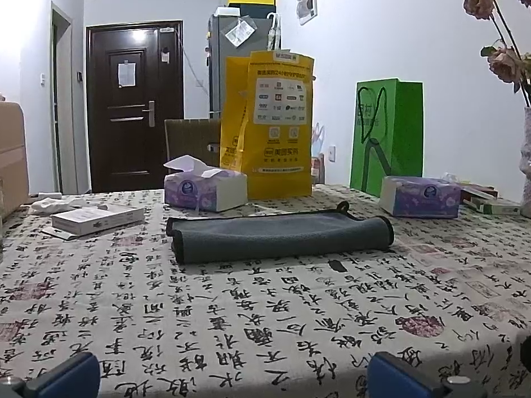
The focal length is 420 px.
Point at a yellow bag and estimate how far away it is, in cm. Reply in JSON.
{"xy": [266, 120], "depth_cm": 79.8}
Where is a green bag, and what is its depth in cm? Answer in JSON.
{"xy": [388, 130], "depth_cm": 84.9}
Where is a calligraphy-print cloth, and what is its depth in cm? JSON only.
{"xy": [232, 366], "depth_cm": 29.4}
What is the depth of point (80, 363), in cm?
12.4
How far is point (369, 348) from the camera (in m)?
0.31
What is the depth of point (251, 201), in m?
0.86
